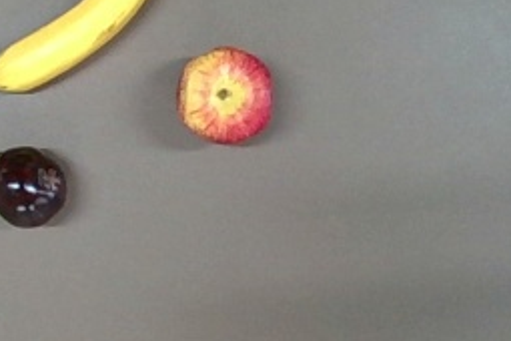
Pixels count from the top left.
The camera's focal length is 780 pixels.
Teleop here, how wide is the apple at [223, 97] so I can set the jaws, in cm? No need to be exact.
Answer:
7 centimetres.
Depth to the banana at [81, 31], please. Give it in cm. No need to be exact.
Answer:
57 centimetres.
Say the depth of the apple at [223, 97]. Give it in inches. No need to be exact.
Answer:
22 inches.
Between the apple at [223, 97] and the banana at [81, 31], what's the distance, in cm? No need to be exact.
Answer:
12 centimetres.
